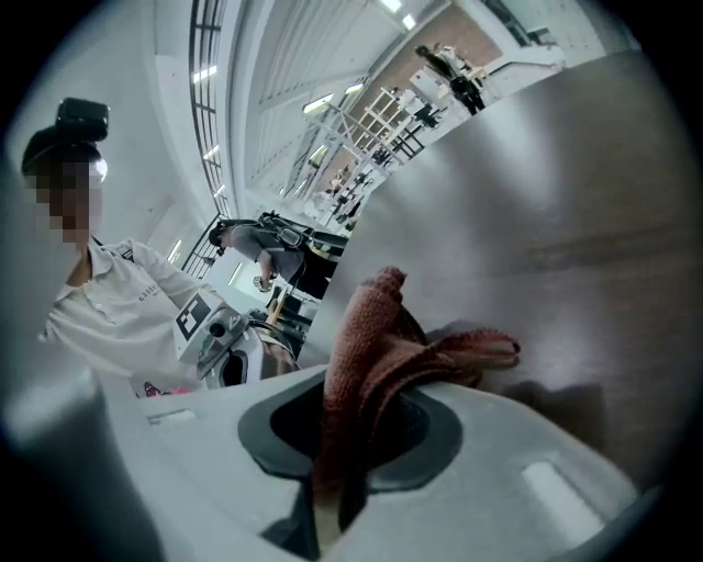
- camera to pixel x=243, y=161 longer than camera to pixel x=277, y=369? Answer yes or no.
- Yes
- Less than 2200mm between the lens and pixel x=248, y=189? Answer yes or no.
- No
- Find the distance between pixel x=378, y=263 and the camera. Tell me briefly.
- In camera coordinates, pixel x=378, y=263 has a depth of 258mm.
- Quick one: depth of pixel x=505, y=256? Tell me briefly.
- The camera is separated from pixel x=505, y=256 by 101mm.
